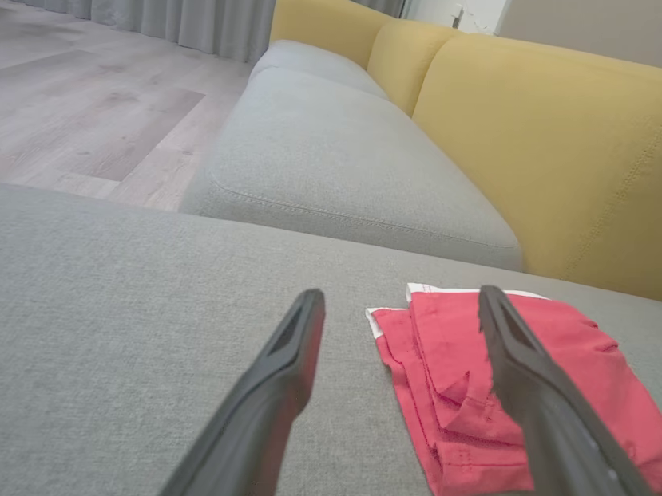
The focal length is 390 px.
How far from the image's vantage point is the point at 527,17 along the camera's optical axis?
1.413 m

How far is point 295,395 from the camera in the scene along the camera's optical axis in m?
0.080

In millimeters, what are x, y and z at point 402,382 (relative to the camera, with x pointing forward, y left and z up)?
(239, -44, -85)

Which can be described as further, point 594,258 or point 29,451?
point 594,258

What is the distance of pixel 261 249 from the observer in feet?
1.196

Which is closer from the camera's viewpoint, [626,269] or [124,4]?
[626,269]

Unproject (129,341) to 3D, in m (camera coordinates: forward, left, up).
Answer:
(0.238, 0.113, -0.054)

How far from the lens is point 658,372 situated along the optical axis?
1.029 feet

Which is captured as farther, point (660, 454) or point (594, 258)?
point (594, 258)

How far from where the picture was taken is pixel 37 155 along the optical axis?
47.43 inches

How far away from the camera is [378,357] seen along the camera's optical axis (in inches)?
10.24

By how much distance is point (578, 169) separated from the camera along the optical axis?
0.608 metres

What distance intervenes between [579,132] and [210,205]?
60.8cm

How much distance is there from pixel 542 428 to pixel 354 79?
1830mm

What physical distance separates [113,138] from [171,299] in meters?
1.362

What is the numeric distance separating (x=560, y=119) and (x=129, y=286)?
28.94 inches

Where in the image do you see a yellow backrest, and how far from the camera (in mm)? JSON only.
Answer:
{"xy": [590, 145], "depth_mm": 592}

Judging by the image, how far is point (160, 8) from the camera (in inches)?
126.84
